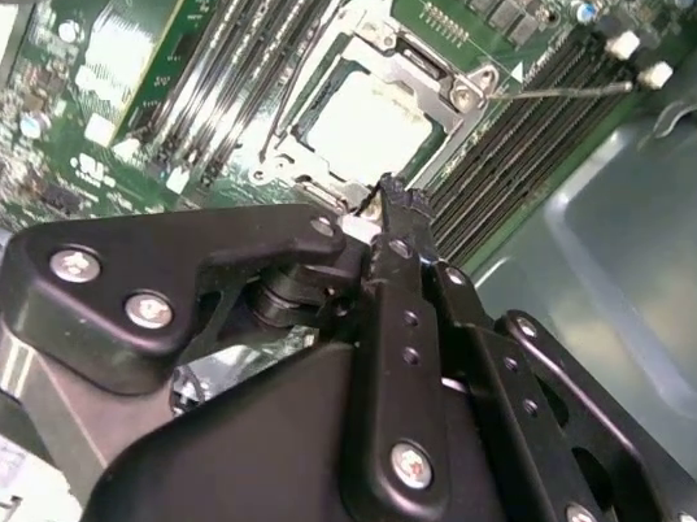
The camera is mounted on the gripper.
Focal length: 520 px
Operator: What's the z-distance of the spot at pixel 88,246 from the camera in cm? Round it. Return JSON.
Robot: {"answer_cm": 7}
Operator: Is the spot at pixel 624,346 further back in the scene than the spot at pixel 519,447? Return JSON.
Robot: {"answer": true}
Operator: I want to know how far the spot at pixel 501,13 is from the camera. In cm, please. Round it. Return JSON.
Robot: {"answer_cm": 19}
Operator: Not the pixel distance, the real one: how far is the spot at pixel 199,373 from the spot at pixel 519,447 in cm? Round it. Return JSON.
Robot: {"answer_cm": 28}
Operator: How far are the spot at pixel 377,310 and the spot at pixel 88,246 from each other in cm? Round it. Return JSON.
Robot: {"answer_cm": 5}
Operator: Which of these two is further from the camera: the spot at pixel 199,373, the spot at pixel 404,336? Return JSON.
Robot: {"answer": "spot at pixel 199,373"}
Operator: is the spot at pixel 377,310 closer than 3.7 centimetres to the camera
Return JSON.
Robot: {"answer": false}
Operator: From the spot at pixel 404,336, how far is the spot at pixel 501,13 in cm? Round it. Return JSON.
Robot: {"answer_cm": 16}
